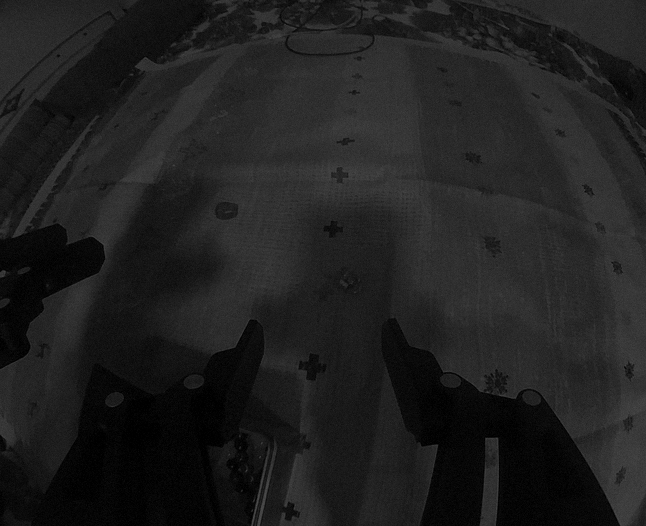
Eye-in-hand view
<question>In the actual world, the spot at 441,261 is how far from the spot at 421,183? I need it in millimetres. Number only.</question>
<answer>77</answer>
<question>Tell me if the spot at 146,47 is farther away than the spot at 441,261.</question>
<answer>yes</answer>
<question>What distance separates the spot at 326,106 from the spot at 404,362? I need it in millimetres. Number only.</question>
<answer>328</answer>
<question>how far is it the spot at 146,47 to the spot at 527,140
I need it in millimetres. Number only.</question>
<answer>880</answer>
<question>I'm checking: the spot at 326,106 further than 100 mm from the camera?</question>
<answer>yes</answer>
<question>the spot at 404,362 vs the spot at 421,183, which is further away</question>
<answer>spot at 421,183</answer>
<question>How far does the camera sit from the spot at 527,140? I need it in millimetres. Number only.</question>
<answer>274</answer>
